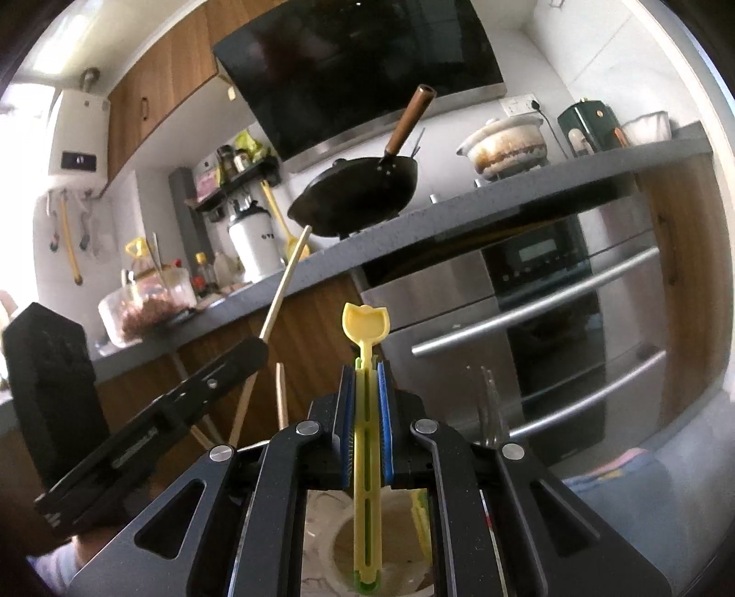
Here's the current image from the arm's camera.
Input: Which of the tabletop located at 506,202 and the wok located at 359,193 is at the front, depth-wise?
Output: the tabletop
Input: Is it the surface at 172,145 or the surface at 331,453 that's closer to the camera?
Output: the surface at 331,453
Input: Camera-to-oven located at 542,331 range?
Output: around 0.404 meters
